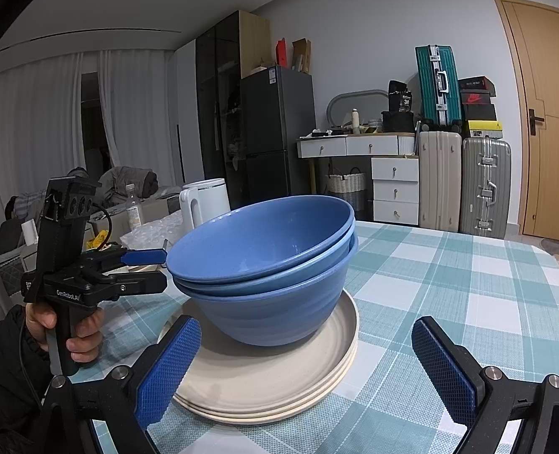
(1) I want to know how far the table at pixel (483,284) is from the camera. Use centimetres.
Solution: Roughly 31.1 centimetres from the viewpoint.
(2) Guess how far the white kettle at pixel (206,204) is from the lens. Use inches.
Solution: Maybe 30.7 inches.
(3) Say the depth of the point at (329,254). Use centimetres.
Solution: It's roughly 17.9 centimetres from the lens.
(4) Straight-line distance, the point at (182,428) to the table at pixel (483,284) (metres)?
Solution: About 0.458 metres apart.
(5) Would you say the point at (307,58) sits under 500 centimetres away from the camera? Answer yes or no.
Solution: Yes.
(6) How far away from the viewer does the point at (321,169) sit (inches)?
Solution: 99.2 inches, roughly.
